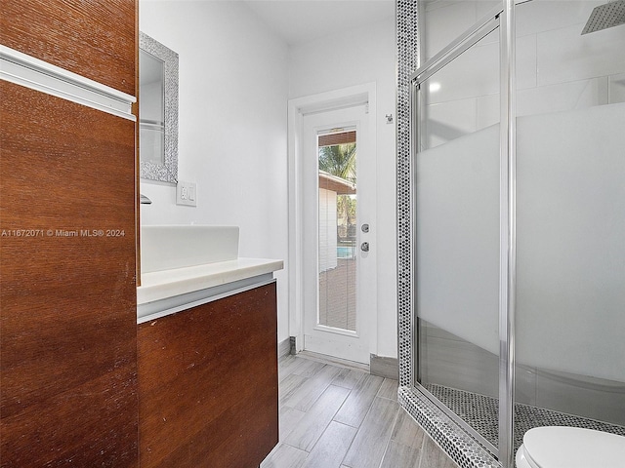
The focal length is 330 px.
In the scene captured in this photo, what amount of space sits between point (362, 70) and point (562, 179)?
159cm

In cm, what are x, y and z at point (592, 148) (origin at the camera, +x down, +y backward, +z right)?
(-34, -129, 110)

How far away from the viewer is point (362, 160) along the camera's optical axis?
8.20 feet

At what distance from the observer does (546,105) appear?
1673mm

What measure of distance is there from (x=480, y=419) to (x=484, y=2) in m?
2.21

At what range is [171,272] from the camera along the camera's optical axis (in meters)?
1.04

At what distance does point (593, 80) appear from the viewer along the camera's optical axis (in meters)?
1.60

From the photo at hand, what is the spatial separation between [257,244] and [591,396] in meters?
2.05

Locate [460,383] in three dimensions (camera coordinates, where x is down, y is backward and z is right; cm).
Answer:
(87, -191, 86)

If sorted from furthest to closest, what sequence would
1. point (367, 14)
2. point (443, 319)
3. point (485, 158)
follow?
point (367, 14)
point (443, 319)
point (485, 158)

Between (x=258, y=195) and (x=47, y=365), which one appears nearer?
(x=47, y=365)

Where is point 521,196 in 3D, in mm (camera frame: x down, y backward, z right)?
(-156, -1367, 869)

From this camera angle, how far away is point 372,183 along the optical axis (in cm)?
243

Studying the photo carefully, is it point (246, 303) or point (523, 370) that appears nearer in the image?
point (246, 303)

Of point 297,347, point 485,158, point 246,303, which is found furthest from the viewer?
point 297,347

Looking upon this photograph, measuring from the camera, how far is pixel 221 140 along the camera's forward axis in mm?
2014

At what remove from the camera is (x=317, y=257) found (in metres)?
2.70

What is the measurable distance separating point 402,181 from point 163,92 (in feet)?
4.56

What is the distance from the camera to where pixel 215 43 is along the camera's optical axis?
1958mm

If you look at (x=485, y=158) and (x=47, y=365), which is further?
(x=485, y=158)

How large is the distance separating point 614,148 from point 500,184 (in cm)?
41

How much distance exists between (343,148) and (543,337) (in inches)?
70.8

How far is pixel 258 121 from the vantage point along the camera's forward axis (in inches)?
92.9
